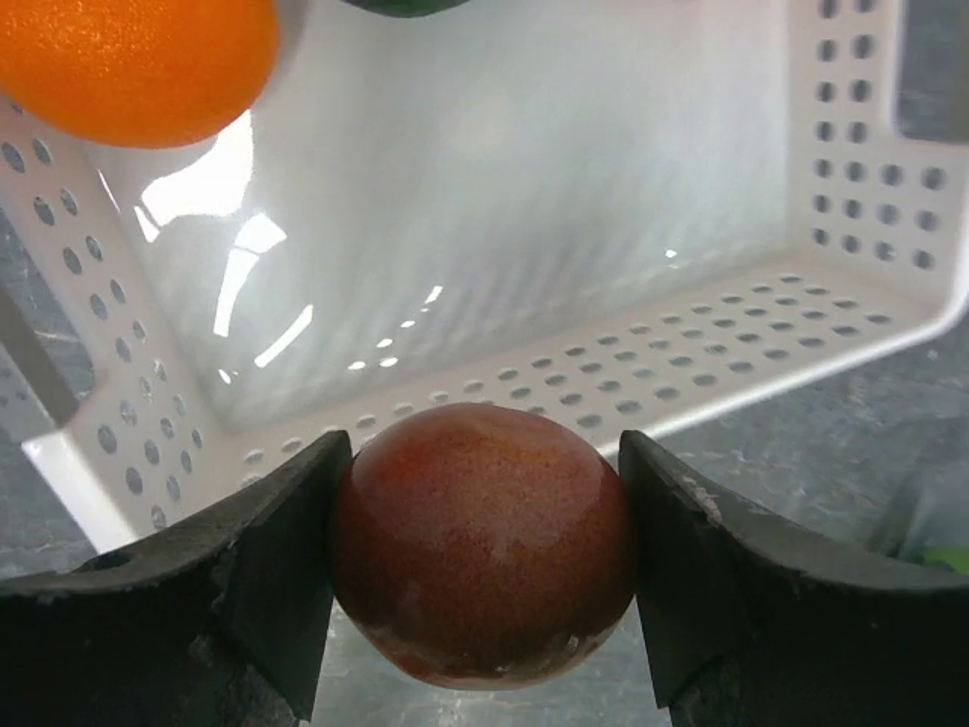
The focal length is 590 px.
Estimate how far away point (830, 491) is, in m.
0.36
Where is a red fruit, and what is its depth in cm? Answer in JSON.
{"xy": [482, 544], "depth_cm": 9.9}
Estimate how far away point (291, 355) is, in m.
0.23
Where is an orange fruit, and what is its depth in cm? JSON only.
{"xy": [115, 71], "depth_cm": 13.8}
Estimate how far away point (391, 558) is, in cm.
10.2
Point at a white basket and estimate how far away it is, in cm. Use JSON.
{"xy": [610, 218], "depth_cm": 24.8}
